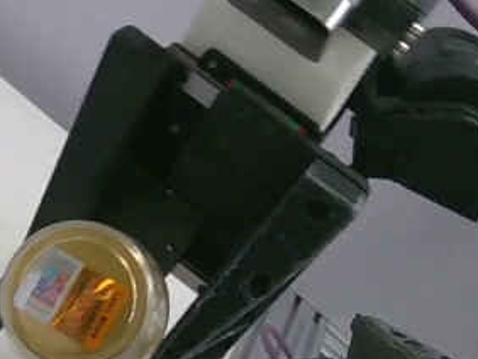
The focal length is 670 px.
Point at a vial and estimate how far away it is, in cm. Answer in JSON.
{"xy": [83, 295], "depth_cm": 16.9}
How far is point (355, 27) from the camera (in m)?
0.20
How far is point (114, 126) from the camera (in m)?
0.23
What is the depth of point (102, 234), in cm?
17.4
